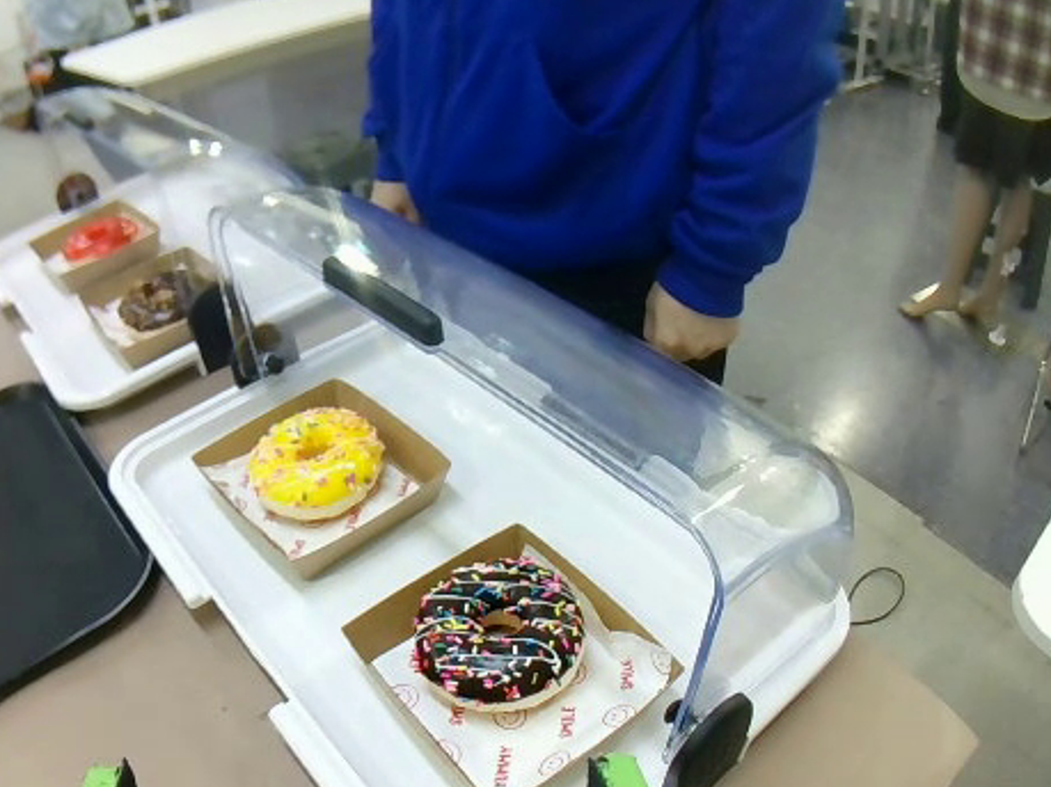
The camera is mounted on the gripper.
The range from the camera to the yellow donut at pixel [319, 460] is 0.555 m.
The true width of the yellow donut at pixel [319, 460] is 0.090 m.
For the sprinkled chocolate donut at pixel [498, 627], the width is 0.089 m.
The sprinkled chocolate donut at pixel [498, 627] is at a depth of 0.441 m.
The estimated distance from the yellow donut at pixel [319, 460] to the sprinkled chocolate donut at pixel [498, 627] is 0.185 m.
